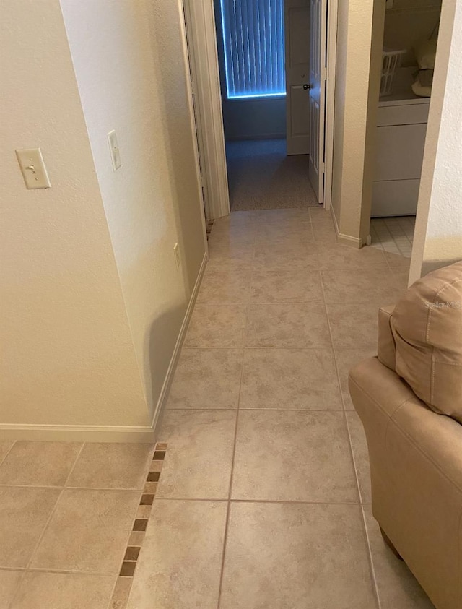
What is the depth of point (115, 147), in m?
1.520
